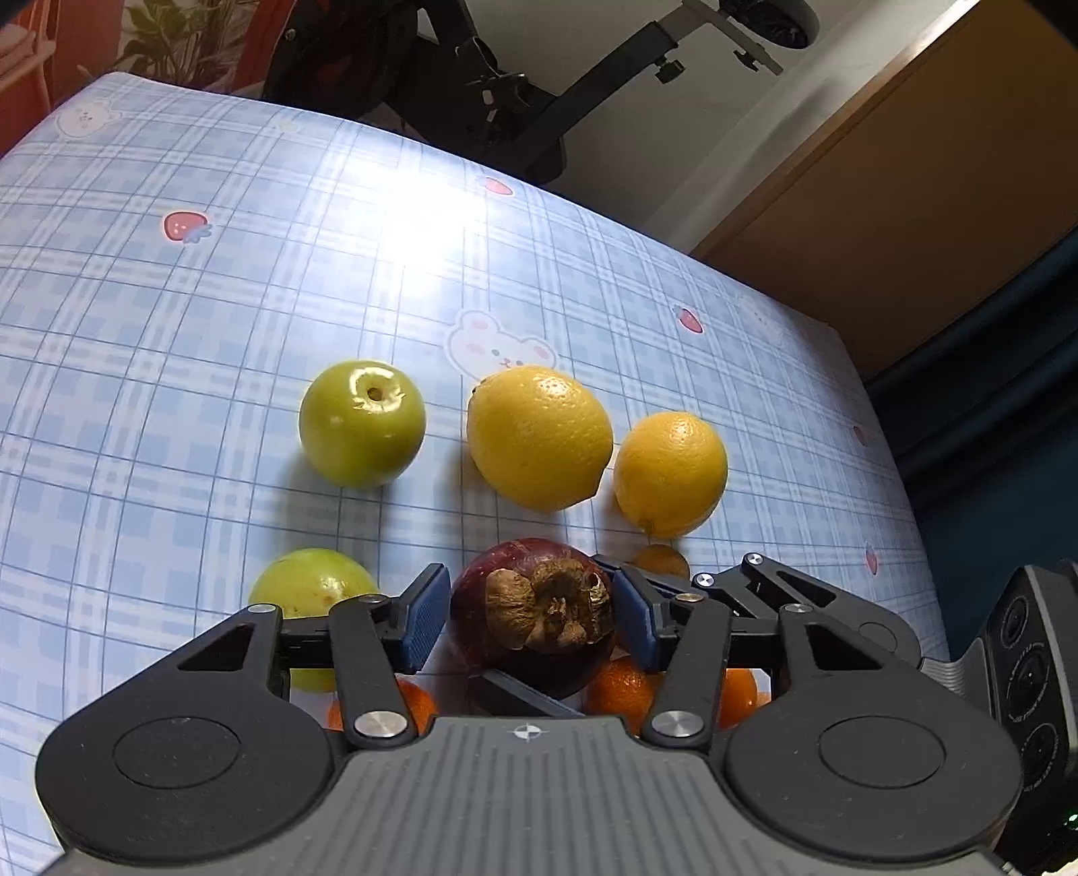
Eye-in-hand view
the green apple-like fruit at x=361, y=412 vs the yellow citrus fruit at x=540, y=436 farther - the yellow citrus fruit
the yellow citrus fruit at x=540, y=436 width across - 5.9 centimetres
